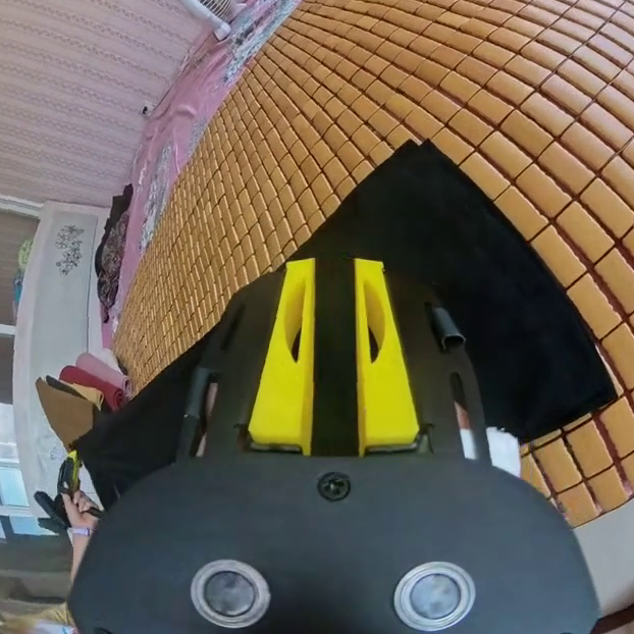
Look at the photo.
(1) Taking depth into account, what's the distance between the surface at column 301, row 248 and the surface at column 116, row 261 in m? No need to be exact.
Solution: approximately 1.28 m
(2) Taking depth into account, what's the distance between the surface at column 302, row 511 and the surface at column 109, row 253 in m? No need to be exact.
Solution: approximately 1.55 m
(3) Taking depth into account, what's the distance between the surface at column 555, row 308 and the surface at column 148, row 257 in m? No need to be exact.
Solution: approximately 0.95 m
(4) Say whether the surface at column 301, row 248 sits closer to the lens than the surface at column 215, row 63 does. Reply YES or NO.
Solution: YES
